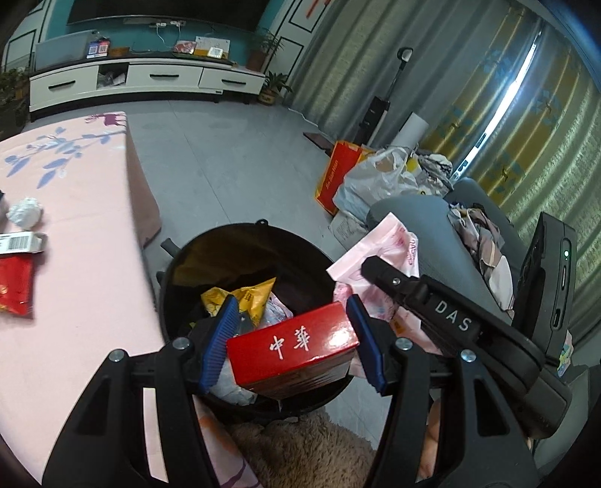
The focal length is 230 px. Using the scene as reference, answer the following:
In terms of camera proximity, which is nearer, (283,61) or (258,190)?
(258,190)

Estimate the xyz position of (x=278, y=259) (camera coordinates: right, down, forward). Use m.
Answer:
(-0.018, 0.025, 0.325)

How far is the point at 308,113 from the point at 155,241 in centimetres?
220.2

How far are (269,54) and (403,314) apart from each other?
2.460m

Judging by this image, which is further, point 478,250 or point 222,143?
point 222,143

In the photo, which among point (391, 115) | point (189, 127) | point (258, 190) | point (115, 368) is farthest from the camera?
point (391, 115)

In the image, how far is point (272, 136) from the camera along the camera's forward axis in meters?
1.589

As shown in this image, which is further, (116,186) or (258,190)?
(258,190)

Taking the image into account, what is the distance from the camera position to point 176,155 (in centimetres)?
100.0

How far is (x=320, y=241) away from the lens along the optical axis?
100.4 centimetres

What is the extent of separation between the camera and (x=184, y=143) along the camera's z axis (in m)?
1.093

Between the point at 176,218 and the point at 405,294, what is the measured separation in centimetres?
82.1

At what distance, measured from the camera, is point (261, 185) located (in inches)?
43.74

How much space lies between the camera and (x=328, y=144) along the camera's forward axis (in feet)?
6.210

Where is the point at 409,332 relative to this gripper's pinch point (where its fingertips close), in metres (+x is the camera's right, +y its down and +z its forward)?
(0.089, 0.034, 0.017)

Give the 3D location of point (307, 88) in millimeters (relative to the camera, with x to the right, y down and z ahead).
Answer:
(176, -1699, 2135)

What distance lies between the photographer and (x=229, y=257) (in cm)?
29.6

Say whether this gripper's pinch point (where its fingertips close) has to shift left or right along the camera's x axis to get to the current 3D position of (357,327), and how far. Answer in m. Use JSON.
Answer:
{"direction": "right", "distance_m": 0.029}

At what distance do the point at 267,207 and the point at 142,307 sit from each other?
2.873 feet

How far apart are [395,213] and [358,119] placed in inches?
64.41

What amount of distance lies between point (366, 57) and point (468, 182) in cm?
153.1

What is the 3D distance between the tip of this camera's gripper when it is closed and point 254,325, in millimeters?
199

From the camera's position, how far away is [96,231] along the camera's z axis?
18.7 centimetres

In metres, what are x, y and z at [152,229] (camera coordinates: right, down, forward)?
(-0.446, -0.040, 0.642)

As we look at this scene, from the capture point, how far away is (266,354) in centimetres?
8.7

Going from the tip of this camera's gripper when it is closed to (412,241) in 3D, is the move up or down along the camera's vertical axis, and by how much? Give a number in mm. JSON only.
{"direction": "up", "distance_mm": 36}

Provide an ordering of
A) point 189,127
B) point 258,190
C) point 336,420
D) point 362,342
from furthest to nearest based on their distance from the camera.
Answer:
point 189,127 > point 258,190 > point 336,420 > point 362,342
